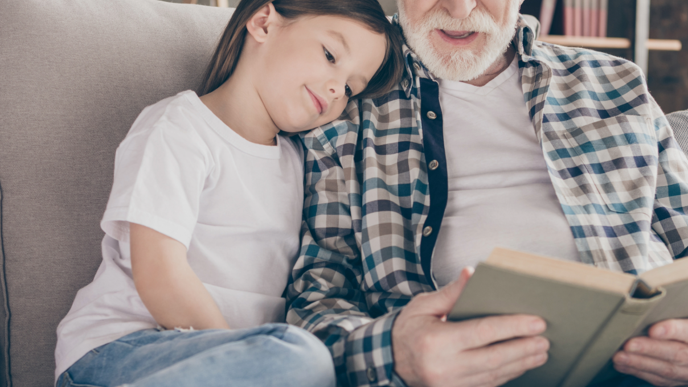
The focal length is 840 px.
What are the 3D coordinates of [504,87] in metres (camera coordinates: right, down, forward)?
(0.27, -0.18, 1.39)

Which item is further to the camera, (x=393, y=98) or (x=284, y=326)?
(x=393, y=98)

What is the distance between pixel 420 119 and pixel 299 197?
226mm

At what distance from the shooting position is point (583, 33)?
10.3 feet

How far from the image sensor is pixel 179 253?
1051mm

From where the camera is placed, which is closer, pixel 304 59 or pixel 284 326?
pixel 284 326

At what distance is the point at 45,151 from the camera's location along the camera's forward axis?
1174mm

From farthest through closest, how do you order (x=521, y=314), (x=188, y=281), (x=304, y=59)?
(x=304, y=59) → (x=188, y=281) → (x=521, y=314)

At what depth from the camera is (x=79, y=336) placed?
1.09m

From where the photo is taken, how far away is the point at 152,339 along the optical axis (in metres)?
1.02

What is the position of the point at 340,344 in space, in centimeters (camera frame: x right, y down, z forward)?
(0, 18, 103)

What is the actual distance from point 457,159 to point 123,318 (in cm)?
55

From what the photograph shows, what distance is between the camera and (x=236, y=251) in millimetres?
1173

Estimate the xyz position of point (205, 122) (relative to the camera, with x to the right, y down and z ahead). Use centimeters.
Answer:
(-19, -10, 118)

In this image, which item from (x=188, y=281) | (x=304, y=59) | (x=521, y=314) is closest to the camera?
(x=521, y=314)

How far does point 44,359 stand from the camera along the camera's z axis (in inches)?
45.6

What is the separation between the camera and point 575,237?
1198 millimetres

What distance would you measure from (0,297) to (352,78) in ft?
1.93

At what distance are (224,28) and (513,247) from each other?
1.93 ft

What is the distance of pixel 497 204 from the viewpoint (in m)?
1.26

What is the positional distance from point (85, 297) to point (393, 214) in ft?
1.46

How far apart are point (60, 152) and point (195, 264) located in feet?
0.82
